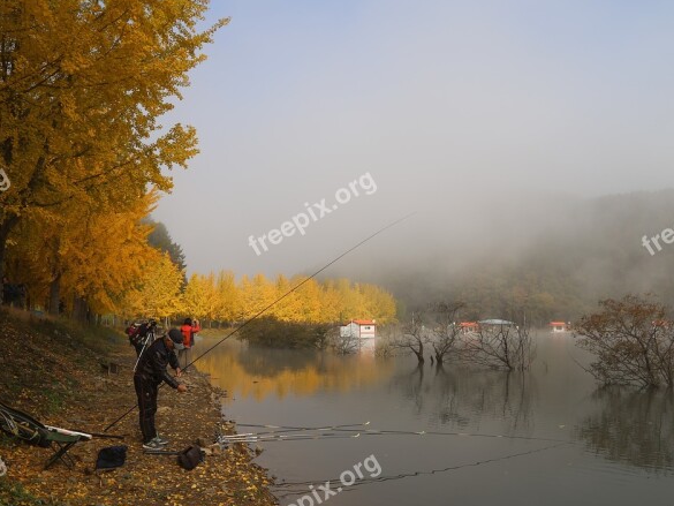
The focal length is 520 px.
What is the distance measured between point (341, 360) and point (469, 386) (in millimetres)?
16689

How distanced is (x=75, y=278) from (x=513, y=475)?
61.5 feet

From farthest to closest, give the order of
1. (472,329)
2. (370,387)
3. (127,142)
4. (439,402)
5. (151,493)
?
(472,329)
(370,387)
(439,402)
(127,142)
(151,493)

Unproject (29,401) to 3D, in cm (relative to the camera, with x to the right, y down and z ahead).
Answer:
(-606, 293, 1044)

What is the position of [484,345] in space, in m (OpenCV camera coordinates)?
(10.06, 6.28, 35.67)

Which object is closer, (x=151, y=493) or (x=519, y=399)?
(x=151, y=493)

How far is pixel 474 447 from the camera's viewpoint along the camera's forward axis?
14.0 meters

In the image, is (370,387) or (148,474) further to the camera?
(370,387)

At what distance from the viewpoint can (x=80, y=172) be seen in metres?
12.7

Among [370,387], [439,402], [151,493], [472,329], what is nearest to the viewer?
[151,493]

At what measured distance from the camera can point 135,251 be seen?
2366 cm

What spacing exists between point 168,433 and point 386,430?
6.97m

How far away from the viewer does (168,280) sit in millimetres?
50348

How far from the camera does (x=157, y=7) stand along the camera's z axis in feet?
30.4

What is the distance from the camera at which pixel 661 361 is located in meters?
25.9

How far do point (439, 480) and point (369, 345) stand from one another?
55048mm

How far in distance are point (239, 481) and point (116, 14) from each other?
26.3ft

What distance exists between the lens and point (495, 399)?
22380 millimetres

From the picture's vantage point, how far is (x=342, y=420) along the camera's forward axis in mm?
16972

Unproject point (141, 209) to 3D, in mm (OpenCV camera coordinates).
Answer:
(-8915, -1993, 24023)

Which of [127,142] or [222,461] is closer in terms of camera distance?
[222,461]

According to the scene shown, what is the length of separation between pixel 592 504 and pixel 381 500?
4141 millimetres

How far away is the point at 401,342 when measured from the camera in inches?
1809
